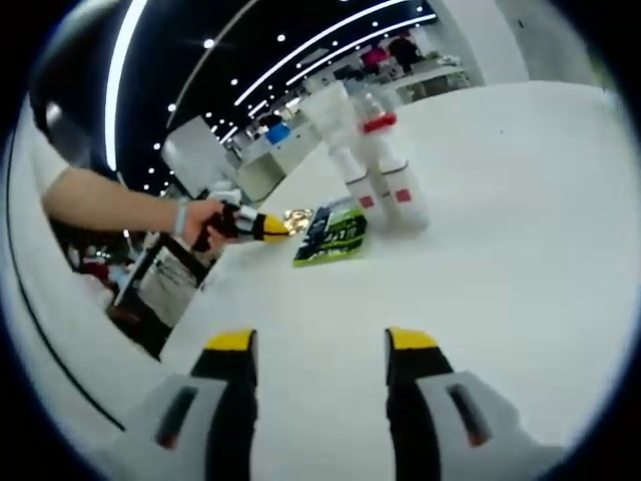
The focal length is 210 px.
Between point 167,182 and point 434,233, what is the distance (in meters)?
5.708

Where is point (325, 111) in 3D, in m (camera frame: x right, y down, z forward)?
(0.003, -0.142, 0.205)

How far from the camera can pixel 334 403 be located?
135mm

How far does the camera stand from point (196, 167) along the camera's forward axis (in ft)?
11.990

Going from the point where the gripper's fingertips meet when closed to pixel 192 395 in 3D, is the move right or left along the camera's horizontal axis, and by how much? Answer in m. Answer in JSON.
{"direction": "left", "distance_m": 0.056}

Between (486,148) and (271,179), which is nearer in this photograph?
(486,148)

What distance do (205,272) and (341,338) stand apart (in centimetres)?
78.0

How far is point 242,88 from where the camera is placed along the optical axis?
154.48 inches

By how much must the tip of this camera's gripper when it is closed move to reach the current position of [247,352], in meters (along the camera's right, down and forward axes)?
(-0.044, -0.005, -0.048)

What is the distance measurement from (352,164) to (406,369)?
19.5cm

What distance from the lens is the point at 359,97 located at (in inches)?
7.33

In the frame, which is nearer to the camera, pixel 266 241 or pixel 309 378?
pixel 309 378

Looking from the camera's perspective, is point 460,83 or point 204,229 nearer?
point 204,229

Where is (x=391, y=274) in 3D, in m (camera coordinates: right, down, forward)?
(0.071, 0.037, 0.207)

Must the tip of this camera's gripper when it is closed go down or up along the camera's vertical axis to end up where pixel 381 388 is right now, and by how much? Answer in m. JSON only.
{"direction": "down", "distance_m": 0.061}

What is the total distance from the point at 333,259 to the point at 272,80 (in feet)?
19.361

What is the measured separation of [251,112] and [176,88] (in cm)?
248.2

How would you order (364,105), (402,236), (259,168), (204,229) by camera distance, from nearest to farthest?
(364,105)
(402,236)
(204,229)
(259,168)

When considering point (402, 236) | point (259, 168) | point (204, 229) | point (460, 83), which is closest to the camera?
point (402, 236)

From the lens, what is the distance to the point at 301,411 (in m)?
0.140

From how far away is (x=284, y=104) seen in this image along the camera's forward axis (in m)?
4.659

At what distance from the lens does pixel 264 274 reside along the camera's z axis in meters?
0.346

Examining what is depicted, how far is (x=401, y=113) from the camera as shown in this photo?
65.3 centimetres

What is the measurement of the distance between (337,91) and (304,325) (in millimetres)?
261

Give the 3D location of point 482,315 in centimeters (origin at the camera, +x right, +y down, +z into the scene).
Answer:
(12.5, 6.0, 12.1)

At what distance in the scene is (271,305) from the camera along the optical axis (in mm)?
276

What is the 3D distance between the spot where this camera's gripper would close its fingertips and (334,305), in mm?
93
